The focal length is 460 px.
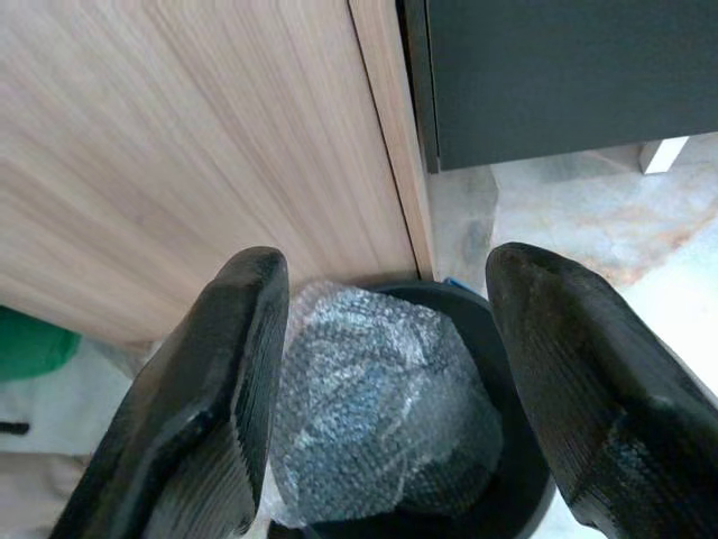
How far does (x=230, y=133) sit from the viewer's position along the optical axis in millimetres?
299

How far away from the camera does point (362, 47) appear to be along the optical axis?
240mm

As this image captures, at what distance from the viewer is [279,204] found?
0.381 meters

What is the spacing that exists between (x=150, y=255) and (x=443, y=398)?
0.352m

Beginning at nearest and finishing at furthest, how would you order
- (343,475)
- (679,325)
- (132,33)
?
(132,33) < (343,475) < (679,325)

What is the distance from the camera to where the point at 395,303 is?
495 mm

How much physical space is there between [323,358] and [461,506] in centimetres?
22.3

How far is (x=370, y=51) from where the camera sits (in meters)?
0.242

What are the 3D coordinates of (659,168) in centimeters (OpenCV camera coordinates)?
(51.0, -15.9, 76.6)

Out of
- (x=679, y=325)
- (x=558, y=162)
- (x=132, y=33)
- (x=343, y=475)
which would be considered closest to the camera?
(x=132, y=33)

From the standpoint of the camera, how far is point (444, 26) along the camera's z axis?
402 millimetres

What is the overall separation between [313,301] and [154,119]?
0.275m

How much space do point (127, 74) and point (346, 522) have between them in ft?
1.407

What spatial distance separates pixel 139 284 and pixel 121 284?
0.069 feet

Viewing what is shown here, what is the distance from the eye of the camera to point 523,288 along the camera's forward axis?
8.2 cm

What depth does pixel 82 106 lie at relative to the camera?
272 mm

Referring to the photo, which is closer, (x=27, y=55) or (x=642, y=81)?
(x=27, y=55)

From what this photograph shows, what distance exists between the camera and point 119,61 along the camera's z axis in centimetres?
24.4

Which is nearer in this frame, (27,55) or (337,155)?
(27,55)

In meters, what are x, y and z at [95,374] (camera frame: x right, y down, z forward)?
(-0.514, 0.219, 0.888)

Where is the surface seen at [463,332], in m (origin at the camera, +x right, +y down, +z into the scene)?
(0.119, 0.079, 0.513)

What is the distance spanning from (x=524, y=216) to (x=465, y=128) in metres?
0.318
